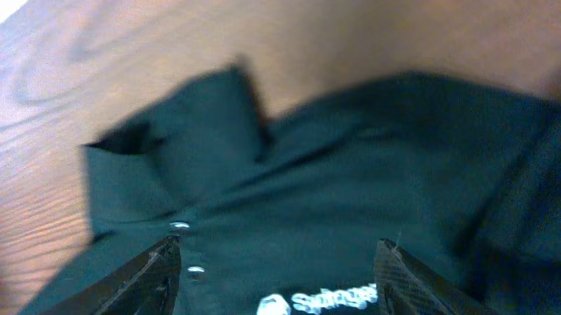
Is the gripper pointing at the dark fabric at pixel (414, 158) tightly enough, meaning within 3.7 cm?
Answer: no
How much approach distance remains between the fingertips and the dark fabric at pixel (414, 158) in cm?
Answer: 9.5 cm
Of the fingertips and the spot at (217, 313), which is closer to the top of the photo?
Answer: the fingertips
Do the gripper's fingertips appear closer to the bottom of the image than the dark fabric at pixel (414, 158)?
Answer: yes
